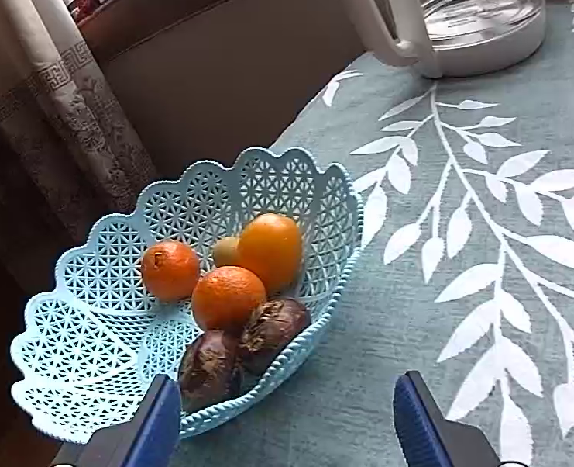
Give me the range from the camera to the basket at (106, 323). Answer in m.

0.300 m.

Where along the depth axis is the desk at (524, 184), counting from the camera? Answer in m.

0.256 m.

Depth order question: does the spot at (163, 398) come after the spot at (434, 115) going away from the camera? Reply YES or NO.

NO.

